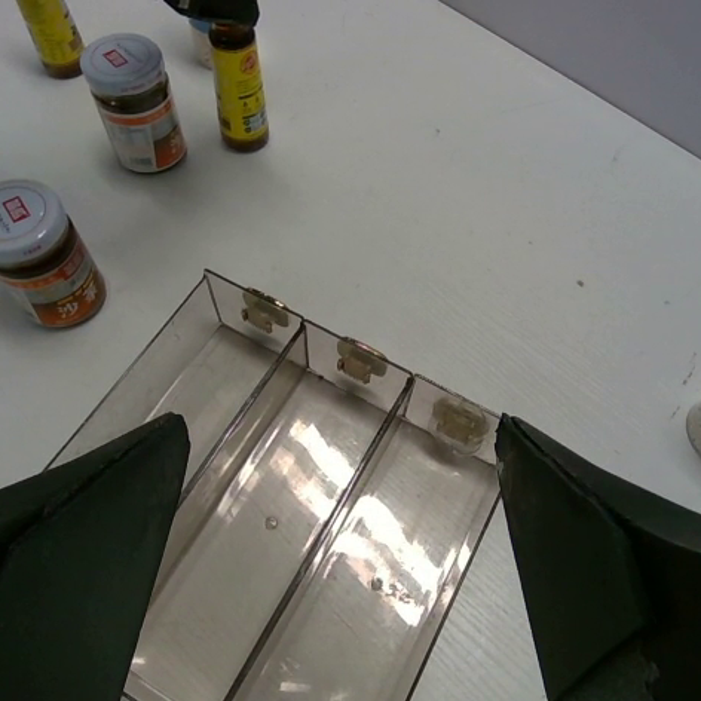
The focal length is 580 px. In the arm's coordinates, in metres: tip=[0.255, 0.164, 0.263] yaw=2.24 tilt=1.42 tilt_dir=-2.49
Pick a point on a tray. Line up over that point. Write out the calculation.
Tray: at (340, 496)
Going straight down, the gripper lands at: (328, 593)
Error right in the image ≈ 0.006 m
Error up in the image ≈ 0.060 m
Image right, in the arm's axes = (cos(yaw), sin(yaw)) = (cos(2.24), sin(2.24)) = (-0.620, 0.784)
Image up, in the arm's axes = (-sin(yaw), cos(yaw)) = (-0.784, -0.620)
Move = error right · image right + error up · image up = 0.006 · (-0.620, 0.784) + 0.060 · (-0.784, -0.620) = (-0.051, -0.032) m
New position = tip + move = (0.255, 0.164) + (-0.051, -0.032) = (0.204, 0.132) m
Distance to move = √((-0.051)² + (-0.032)²) = 0.060 m
Lined up already (within 0.02 m)? 0.060 ≥ 0.02, so no
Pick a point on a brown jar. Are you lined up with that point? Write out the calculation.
Brown jar: at (17, 226)
Going straight down, the gripper lands at: (328, 593)
Error right in the image ≈ -0.205 m
Error up in the image ≈ 0.198 m
Image right, in the arm's axes = (cos(yaw), sin(yaw)) = (cos(2.24), sin(2.24)) = (-0.620, 0.784)
Image up, in the arm's axes = (-sin(yaw), cos(yaw)) = (-0.784, -0.620)
Move = error right · image right + error up · image up = -0.205 · (-0.620, 0.784) + 0.198 · (-0.784, -0.620) = (-0.028, -0.283) m
New position = tip + move = (0.255, 0.164) + (-0.028, -0.283) = (0.227, -0.119) m
Distance to move = √((-0.028)² + (-0.283)²) = 0.284 m
Lined up (within 0.02 m)? 0.284 ≥ 0.02, so no
